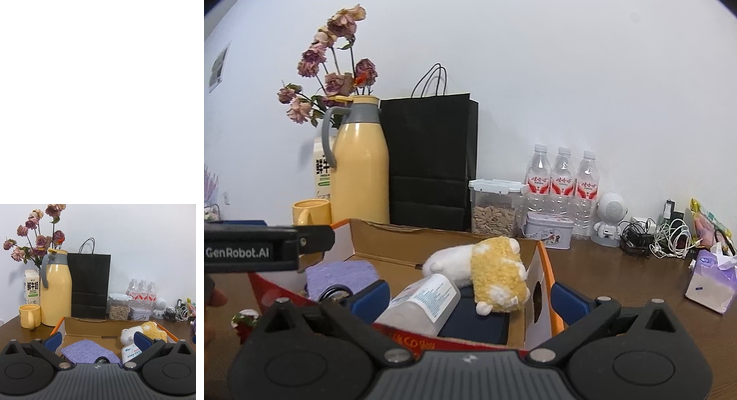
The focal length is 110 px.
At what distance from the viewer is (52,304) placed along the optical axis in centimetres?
40.7

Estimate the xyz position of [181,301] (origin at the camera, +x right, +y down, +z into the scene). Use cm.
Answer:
(61.1, -0.8, 66.4)

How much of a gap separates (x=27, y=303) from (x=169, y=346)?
0.561 metres

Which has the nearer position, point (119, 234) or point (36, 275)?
point (36, 275)

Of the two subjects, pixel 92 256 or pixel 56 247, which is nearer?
pixel 56 247

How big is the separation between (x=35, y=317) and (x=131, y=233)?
690 millimetres

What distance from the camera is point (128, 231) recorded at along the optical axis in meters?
0.581

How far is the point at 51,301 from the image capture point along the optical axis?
0.404 metres

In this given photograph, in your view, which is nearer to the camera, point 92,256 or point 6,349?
point 6,349

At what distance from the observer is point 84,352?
0.234m

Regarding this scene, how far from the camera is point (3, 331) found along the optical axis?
0.306 m

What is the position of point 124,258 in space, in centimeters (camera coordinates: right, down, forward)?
(15.8, -25.7, 62.2)

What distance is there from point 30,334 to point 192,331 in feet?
2.484

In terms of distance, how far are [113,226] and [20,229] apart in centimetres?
53.1

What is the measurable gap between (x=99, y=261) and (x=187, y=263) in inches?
27.56

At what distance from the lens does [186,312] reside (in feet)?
1.982

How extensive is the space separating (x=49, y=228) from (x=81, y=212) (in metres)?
0.228

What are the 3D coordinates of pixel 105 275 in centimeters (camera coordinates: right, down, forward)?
(3.6, -12.6, 52.9)

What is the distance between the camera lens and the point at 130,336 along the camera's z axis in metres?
0.278

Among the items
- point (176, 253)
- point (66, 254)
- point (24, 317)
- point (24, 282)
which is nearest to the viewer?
point (24, 317)

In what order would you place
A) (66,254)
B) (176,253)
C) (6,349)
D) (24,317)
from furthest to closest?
(176,253)
(66,254)
(24,317)
(6,349)

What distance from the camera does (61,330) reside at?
315 millimetres

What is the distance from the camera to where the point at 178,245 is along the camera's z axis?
1.948 feet
